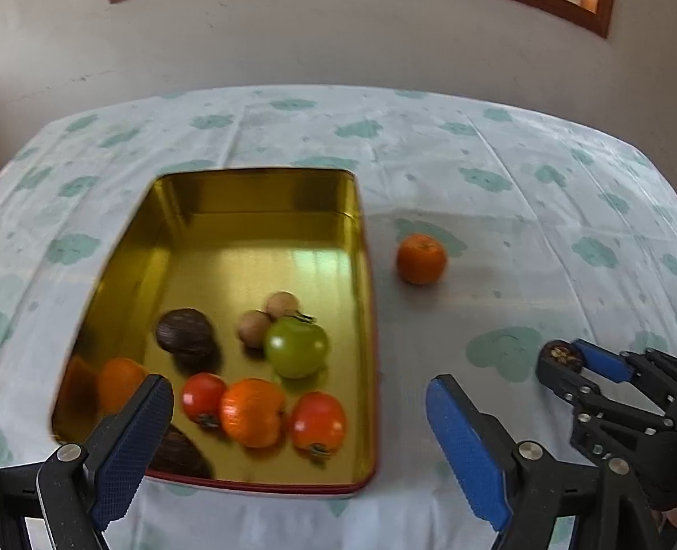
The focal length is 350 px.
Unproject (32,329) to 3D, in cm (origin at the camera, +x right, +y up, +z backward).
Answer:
(-25.8, -4.6, -21.5)

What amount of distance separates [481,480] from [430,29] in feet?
3.47

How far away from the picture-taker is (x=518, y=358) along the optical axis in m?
0.23

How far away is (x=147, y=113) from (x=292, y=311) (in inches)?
18.69

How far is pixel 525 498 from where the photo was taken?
2.19 inches

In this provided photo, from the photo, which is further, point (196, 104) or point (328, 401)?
point (196, 104)

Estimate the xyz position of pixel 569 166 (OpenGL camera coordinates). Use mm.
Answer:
(358, 164, -439)

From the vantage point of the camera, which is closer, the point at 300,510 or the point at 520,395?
the point at 300,510

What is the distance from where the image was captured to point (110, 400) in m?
0.16

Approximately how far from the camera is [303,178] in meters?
0.29

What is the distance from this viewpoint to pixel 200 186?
11.17 inches

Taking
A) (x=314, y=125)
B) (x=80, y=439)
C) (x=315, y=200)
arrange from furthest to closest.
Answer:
(x=314, y=125) > (x=315, y=200) > (x=80, y=439)

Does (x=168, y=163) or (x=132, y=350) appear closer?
(x=132, y=350)

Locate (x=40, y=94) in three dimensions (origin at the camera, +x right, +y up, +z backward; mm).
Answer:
(-1124, 722, -867)

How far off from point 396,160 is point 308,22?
28.24 inches

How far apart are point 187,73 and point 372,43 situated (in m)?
0.57

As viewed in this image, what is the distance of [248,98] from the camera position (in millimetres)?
500

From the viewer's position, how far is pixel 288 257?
28.2cm

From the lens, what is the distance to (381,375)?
22.1cm

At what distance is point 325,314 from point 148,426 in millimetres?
173

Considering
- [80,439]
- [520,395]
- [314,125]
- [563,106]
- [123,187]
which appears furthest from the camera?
[563,106]

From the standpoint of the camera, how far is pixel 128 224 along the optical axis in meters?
0.23

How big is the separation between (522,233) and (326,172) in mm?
206
